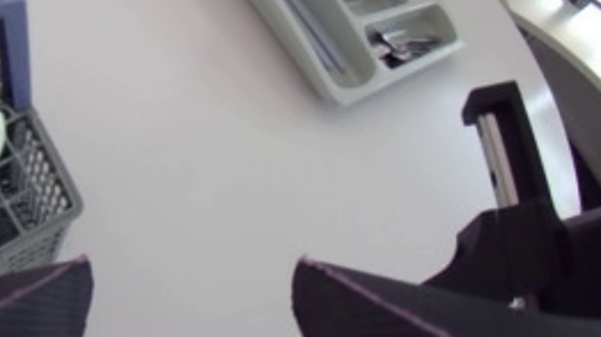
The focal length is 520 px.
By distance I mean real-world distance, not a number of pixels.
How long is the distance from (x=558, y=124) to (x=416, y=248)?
1.426ft

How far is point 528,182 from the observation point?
17.4 cm

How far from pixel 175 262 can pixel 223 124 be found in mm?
133

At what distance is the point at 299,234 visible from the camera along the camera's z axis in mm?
439

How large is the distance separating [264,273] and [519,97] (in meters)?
0.273

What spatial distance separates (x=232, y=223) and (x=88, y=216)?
4.53 inches

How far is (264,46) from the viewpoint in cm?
51.2

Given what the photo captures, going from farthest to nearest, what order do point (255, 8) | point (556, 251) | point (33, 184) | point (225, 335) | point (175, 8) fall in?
1. point (255, 8)
2. point (175, 8)
3. point (225, 335)
4. point (33, 184)
5. point (556, 251)

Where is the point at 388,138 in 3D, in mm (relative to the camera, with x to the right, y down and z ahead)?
(94, -30, 544)

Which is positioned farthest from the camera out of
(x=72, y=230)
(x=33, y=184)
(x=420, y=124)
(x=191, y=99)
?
(x=420, y=124)

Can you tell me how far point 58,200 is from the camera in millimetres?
240

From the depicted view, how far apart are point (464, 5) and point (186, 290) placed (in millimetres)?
635

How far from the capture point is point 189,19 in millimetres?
478

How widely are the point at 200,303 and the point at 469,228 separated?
10.08 inches

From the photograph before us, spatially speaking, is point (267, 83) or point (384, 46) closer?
point (267, 83)

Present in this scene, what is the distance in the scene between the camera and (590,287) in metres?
0.145

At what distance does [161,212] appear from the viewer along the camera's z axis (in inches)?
15.12

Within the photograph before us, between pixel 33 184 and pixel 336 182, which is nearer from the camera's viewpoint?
pixel 33 184

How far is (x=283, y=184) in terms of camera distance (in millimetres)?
451

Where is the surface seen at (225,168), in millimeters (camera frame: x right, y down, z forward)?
(-62, 0, 429)

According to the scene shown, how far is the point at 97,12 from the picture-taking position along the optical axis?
0.429m

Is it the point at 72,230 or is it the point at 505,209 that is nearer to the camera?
the point at 505,209

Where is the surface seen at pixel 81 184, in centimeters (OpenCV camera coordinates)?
(-16.0, 1.3, 35.9)
